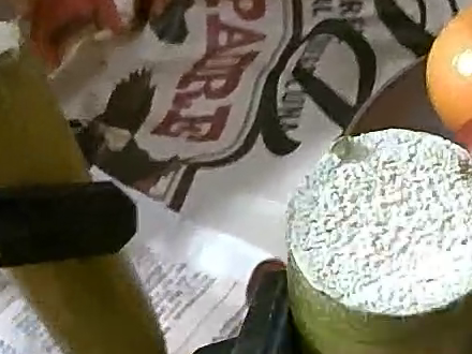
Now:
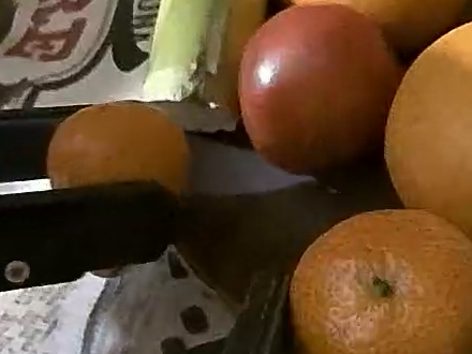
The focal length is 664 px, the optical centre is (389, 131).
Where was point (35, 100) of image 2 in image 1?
[193, 177]
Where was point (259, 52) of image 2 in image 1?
hidden
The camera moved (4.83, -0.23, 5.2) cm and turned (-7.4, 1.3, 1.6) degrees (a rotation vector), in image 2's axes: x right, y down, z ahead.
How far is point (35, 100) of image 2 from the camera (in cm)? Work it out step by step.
Match in image 1: (193, 177)
Lens distortion: too large to triangulate
Depth by eye ≈ 24.7 cm
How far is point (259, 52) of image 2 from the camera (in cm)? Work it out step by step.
Match in image 1: hidden, so can't triangulate
Depth by eye ≈ 17.0 cm
